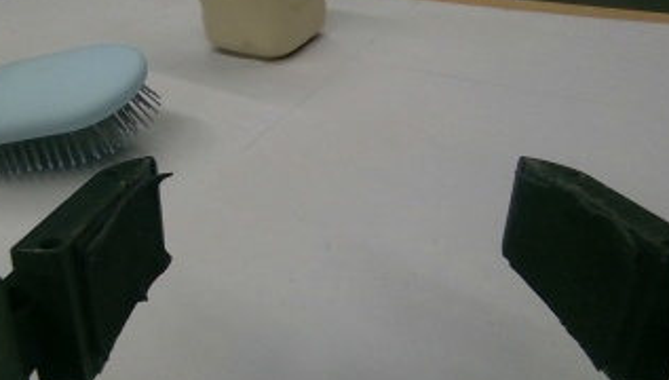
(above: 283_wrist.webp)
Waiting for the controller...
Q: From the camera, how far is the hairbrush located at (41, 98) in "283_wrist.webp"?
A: 21.4 cm
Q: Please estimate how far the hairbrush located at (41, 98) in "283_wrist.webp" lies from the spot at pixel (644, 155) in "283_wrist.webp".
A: 30.1 cm
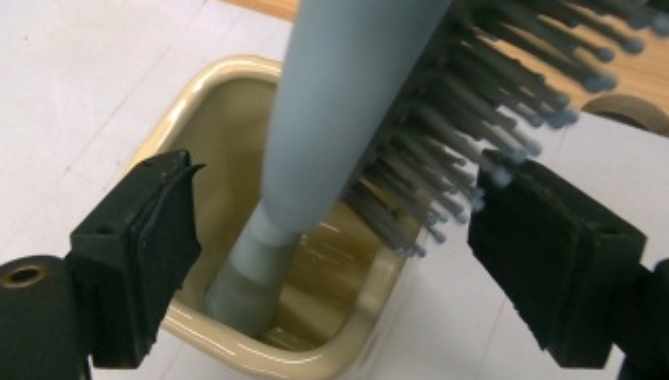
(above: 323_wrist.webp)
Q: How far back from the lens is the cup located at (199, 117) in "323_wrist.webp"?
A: 14.3 cm
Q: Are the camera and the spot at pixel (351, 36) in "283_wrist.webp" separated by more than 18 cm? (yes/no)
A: Yes
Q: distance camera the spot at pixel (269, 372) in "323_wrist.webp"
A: 10.3 cm
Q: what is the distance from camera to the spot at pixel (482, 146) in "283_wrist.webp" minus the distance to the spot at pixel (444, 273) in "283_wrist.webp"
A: 6.5 cm
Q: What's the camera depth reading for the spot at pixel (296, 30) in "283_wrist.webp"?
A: 33.3 cm
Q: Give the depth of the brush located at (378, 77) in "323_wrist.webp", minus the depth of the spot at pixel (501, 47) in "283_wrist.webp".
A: -28.7 cm
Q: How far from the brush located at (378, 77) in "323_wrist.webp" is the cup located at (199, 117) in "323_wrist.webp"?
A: 9.6 cm
